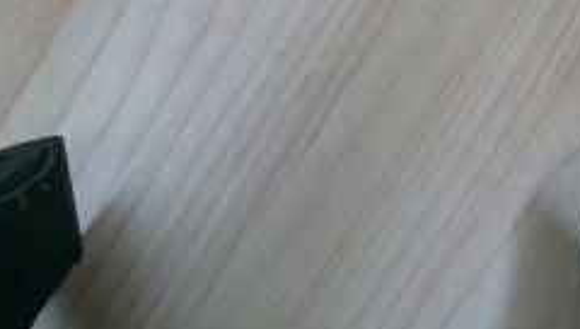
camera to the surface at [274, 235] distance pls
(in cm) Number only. 9.6
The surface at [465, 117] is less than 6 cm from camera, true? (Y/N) N
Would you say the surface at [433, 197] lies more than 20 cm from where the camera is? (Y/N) N
